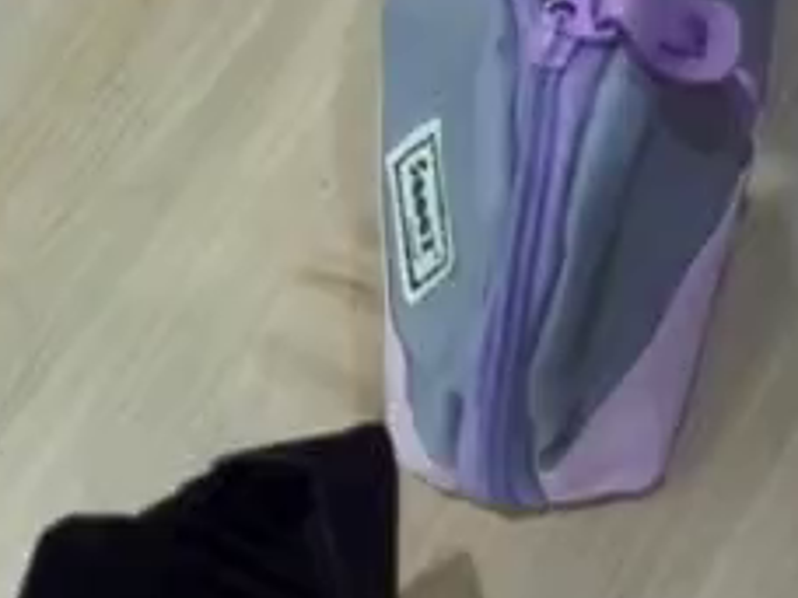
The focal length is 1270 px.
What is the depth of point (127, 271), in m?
0.37
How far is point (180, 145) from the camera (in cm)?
38.0
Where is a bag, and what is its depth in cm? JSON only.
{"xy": [558, 253], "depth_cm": 25.6}
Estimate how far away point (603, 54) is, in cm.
25.3
